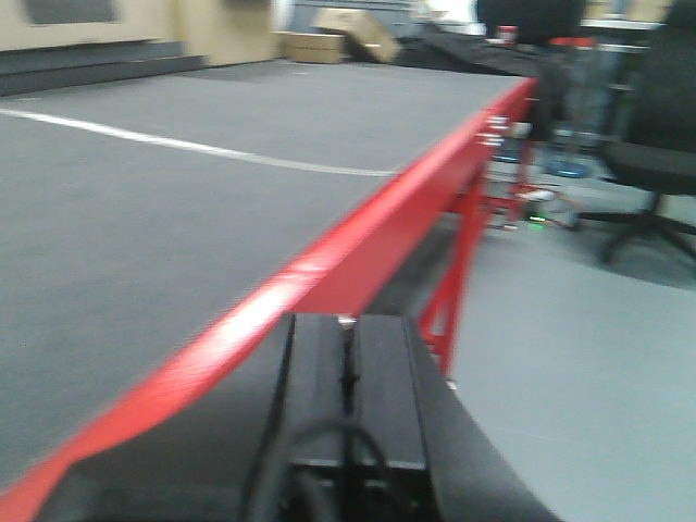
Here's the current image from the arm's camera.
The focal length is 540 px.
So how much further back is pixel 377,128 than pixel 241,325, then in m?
Around 0.619 meters.
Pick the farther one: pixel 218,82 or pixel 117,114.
Pixel 218,82.
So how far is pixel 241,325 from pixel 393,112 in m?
Around 0.850 meters.
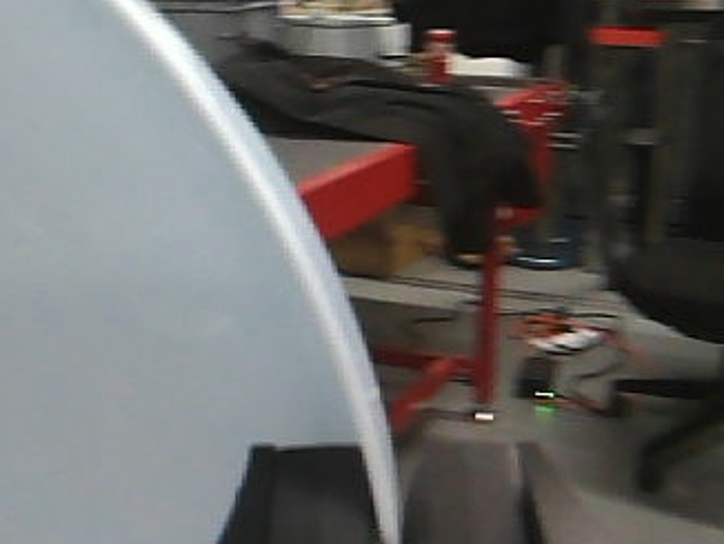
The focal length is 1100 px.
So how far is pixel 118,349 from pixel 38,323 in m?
Around 0.012 meters.
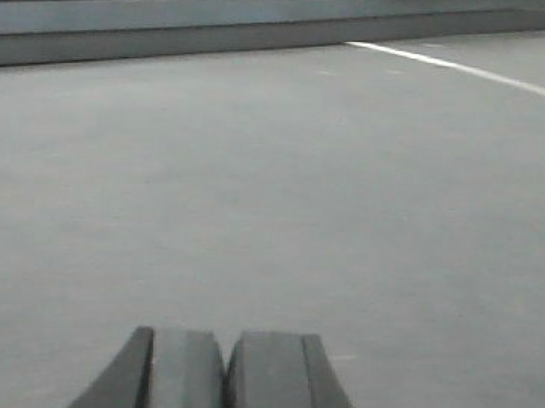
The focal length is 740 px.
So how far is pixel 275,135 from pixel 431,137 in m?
Around 0.164 meters.
